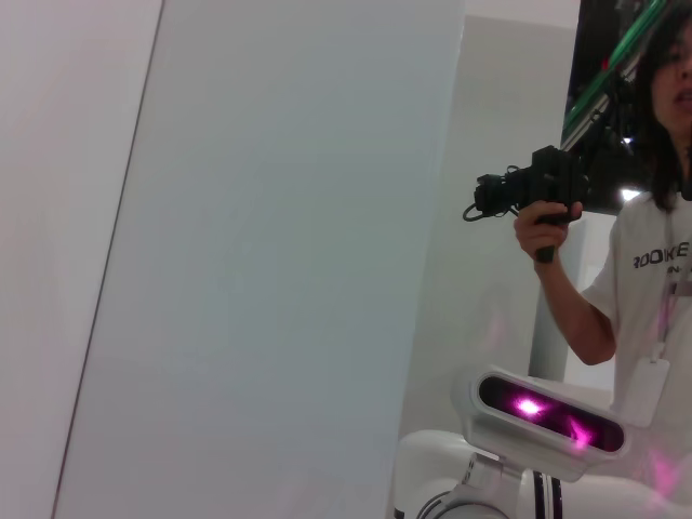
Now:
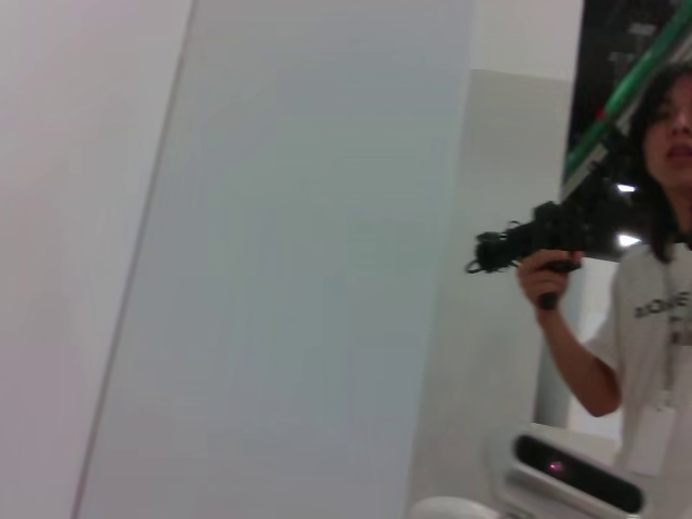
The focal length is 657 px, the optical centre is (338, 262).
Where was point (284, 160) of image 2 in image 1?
[274, 101]
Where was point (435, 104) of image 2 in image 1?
[431, 42]
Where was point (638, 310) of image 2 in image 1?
[637, 260]
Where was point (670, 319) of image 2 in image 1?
[669, 270]
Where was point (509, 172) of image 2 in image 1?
[510, 121]
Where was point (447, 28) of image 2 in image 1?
out of view
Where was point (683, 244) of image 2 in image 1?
[685, 194]
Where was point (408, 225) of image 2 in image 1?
[401, 170]
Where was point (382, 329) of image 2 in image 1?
[373, 276]
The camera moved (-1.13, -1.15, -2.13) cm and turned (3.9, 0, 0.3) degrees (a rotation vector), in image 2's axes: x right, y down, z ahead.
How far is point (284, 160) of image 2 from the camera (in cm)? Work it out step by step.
Match in image 1: (274, 101)
Lens distortion: small
Corrected for the turn = (274, 101) rotated by (-3.9, 0, -0.3) degrees = (274, 148)
Disparity in y = 148 - 160 = -12 px
Pixels from centre = 148 - 262 = -114 px
Depth = (focal length * move down - pixels from centre * move ahead) / disparity = (657 * (-1.15) - (-114) * (-2.13)) / (-12) = (-755.55 - 242.82) / (-12) = -998.37 / (-12) = 83.2 cm
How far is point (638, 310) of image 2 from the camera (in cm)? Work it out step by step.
Match in image 1: (637, 260)
Lens distortion: small
Corrected for the turn = (637, 260) rotated by (-3.9, 0, -0.3) degrees = (638, 303)
Disparity in y = 303 - 310 = -7 px, too small to triangulate
Depth: about 116.3 cm
